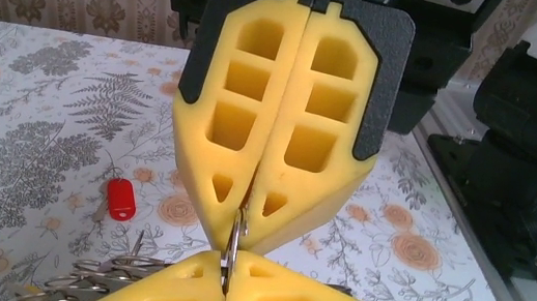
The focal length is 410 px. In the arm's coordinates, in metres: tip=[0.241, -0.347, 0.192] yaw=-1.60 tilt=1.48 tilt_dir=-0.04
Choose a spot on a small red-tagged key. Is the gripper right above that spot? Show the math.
Small red-tagged key: pixel (121, 201)
Where the gripper would land: (223, 271)
Gap right in the picture ≈ -0.071 m
Gap up in the picture ≈ 0.197 m
Picture right, in the arm's axes = (cos(yaw), sin(yaw)) = (cos(-1.60), sin(-1.60)) = (-0.029, -1.000)
Picture up, in the arm's axes = (-sin(yaw), cos(yaw)) = (1.000, -0.029)
Move = gap right × picture right + gap up × picture up = -0.071 × (-0.029, -1.000) + 0.197 × (1.000, -0.029) = (0.199, 0.065) m
Target = tip + move = (0.241, -0.347) + (0.199, 0.065) = (0.440, -0.282) m
Distance to move = √(0.199² + 0.065²) = 0.209 m
Lined up (within 0.02 m)? 0.209 ≥ 0.02, so no
